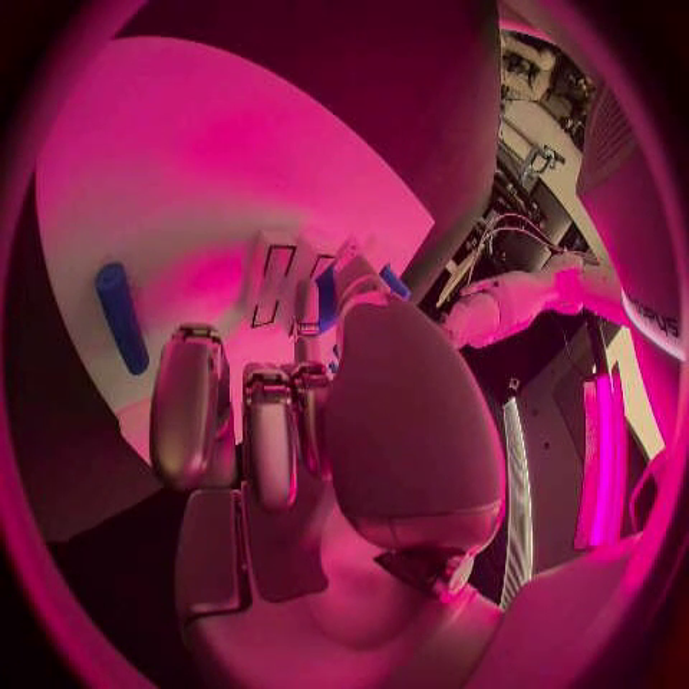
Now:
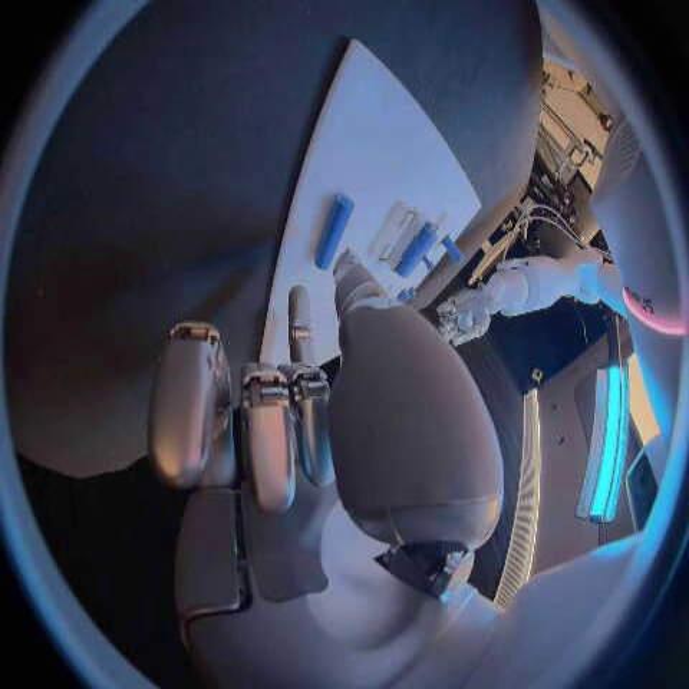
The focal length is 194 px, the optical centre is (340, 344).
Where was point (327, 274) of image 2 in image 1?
hidden
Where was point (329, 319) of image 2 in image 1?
hidden
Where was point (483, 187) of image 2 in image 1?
[433, 195]
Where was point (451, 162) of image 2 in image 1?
[359, 151]
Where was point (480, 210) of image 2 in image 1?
[434, 227]
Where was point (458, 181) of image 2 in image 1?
[386, 184]
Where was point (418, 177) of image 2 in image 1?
[286, 183]
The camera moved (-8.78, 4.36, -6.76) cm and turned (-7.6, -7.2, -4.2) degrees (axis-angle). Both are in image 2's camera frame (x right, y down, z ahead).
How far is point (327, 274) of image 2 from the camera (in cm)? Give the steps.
Same point in image 1: hidden, so can't triangulate
Depth by eye ≈ 18.9 cm
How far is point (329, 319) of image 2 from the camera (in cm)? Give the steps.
Same point in image 1: hidden, so can't triangulate
Depth by eye ≈ 27.1 cm
